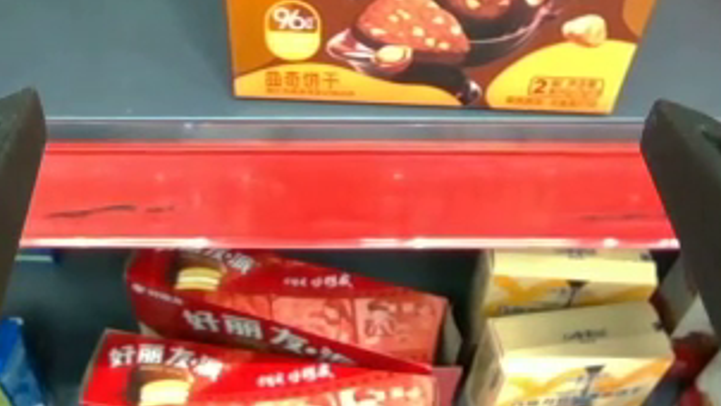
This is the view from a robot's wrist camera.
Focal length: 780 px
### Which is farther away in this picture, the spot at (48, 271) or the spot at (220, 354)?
spot at (48, 271)

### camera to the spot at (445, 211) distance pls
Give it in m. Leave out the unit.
0.290

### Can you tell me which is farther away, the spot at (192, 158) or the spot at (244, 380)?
spot at (244, 380)

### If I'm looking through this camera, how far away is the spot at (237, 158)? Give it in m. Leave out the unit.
0.274

